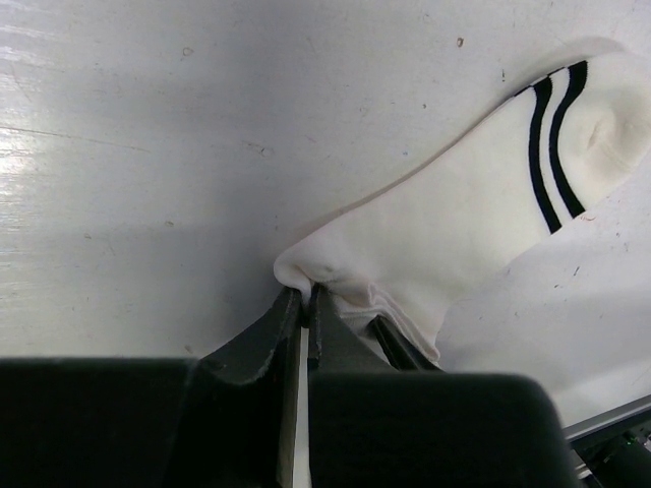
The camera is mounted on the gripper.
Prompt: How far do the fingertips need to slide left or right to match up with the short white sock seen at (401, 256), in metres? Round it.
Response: Best guess: 0.04 m right.

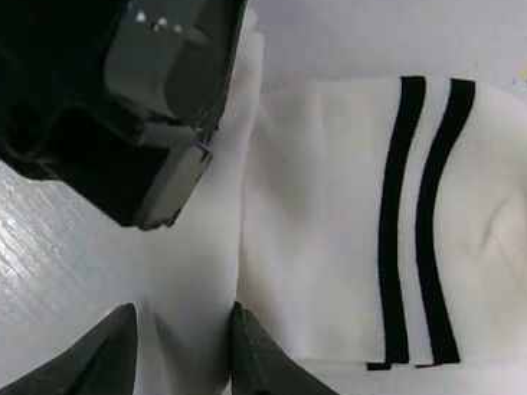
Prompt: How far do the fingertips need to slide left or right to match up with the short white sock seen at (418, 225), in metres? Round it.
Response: Best guess: 0.07 m right.

